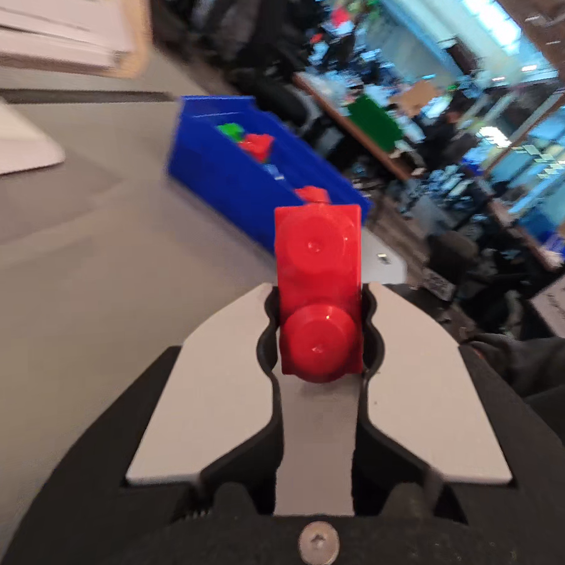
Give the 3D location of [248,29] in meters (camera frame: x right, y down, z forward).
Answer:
(-0.275, -2.386, 3.496)

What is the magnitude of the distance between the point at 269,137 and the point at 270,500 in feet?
1.780

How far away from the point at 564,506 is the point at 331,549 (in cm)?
4.1

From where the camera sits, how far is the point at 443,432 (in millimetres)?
63

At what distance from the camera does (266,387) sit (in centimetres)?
7.9

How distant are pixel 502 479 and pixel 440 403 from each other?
19 mm

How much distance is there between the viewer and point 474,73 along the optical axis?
2.299 metres

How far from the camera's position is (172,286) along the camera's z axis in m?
0.369

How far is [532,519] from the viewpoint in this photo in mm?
47

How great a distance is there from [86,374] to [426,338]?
25.9 cm

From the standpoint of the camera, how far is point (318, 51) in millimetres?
4690

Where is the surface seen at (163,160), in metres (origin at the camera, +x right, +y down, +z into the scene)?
(-0.164, -0.171, 0.527)

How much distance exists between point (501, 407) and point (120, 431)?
0.082 meters

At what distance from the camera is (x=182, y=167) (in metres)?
0.494

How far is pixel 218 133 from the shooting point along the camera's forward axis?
17.44 inches

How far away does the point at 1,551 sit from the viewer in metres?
0.181

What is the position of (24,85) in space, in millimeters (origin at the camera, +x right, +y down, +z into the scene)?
(-304, -233, 472)
